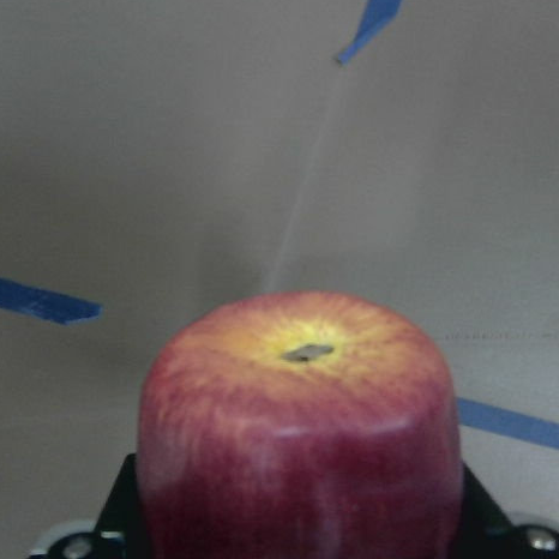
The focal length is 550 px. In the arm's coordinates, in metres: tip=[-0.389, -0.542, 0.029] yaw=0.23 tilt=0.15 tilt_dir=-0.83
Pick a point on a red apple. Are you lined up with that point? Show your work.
Red apple: at (299, 438)
Spot straight below the gripper: (274, 417)
Offset right in the image ≈ -0.003 m
Offset up in the image ≈ 0.028 m, after correcting for the viewing angle (in raw pixels, the point is below the landing spot)
Image right, in the arm's axes = (cos(yaw), sin(yaw)) = (cos(0.23), sin(0.23)) = (0.974, 0.228)
Image up, in the arm's axes = (-sin(yaw), cos(yaw)) = (-0.228, 0.974)
Move = offset right · image right + offset up · image up = -0.003 · (0.974, 0.228) + 0.028 · (-0.228, 0.974) = (-0.009, 0.027) m
Target = tip + move = (-0.389, -0.542) + (-0.009, 0.027) = (-0.398, -0.515) m
Length of the move = √((-0.009)² + 0.027²) = 0.028 m
Lined up (within 0.02 m)? 0.028 ≥ 0.02, so no
